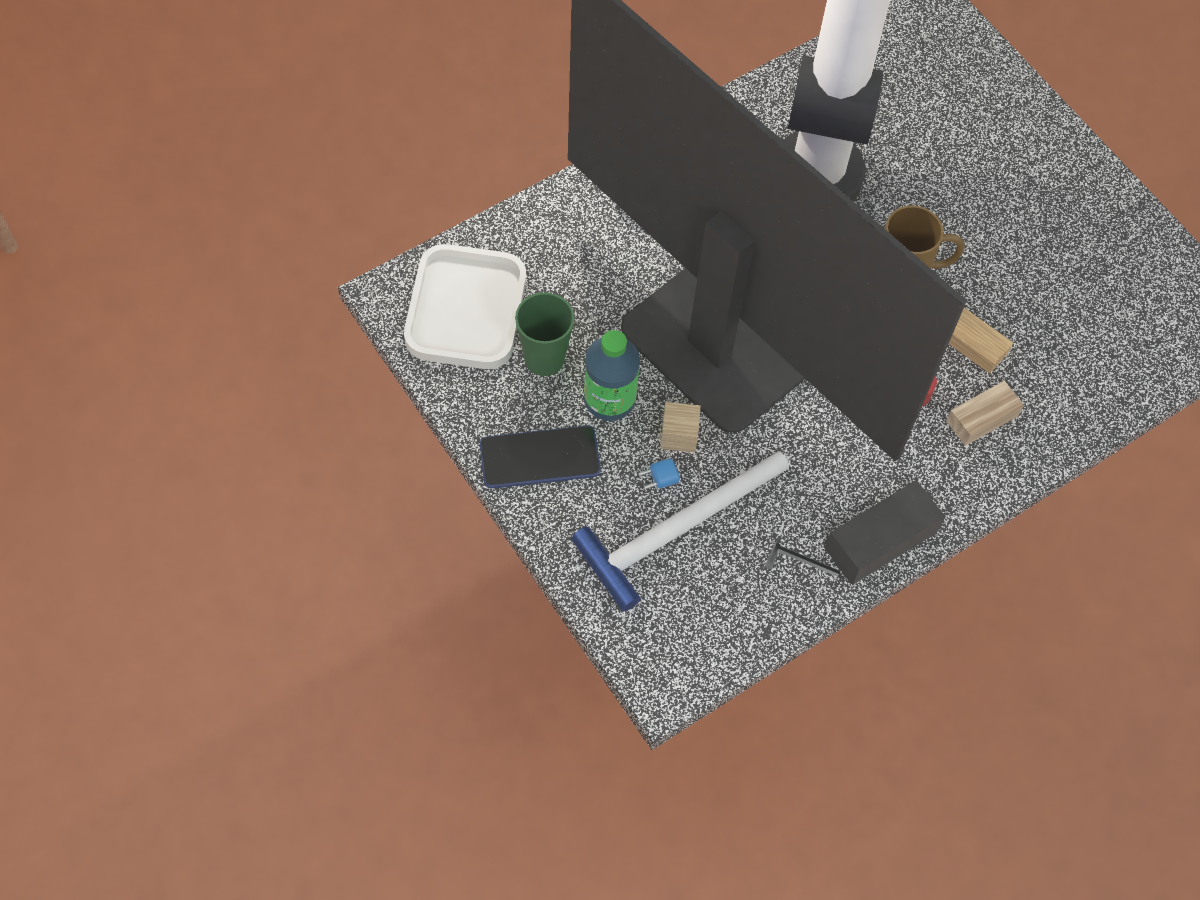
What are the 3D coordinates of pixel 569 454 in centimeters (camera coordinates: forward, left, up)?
(213.1, 3.8, -0.6)

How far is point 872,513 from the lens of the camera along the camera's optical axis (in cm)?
206.2

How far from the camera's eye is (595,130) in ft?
6.880

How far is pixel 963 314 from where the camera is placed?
7.275 ft

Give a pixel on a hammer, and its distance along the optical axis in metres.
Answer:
(668, 530), 2.071 metres

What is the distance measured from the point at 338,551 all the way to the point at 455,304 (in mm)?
832

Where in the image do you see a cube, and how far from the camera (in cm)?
[680, 427], 211.2 cm

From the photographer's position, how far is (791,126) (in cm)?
217.6

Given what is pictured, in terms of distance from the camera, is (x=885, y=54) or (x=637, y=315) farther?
(x=885, y=54)

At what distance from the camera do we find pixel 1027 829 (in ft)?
9.038

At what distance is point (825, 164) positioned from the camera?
2.245 metres

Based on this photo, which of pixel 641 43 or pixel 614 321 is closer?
pixel 641 43

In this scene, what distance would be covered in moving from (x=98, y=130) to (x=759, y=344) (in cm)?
167.2

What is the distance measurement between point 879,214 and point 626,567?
62.7cm

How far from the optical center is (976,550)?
9.741ft

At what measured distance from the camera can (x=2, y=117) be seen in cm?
331.0

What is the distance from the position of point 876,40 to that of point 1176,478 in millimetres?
1301

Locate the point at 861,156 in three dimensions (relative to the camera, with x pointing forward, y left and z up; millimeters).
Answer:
(2315, -352, 395)

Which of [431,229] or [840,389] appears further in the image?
[431,229]
